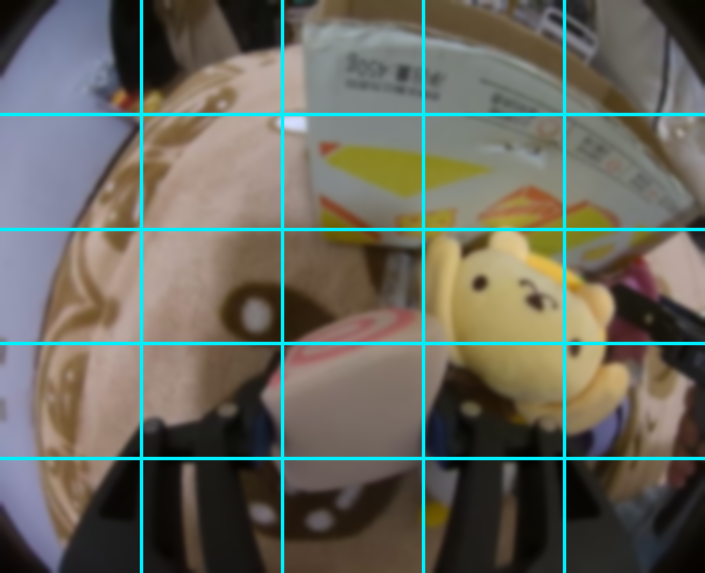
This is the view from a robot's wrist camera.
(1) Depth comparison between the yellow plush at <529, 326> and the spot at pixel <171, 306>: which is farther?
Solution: Farther: the spot at pixel <171, 306>
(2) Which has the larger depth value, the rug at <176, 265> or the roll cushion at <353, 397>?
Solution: It would be the rug.
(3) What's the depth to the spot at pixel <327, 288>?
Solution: The depth is 0.140 m.
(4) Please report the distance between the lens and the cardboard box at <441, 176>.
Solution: It's about 0.092 m away.
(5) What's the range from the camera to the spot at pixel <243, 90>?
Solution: The depth is 0.211 m.
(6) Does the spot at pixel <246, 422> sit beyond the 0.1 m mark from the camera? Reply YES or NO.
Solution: NO
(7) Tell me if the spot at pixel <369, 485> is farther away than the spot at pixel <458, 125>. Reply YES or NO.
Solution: YES
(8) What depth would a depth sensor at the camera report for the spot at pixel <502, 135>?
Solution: I'd estimate 0.067 m.
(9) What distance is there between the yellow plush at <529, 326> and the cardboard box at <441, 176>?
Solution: They're about 0.064 m apart.
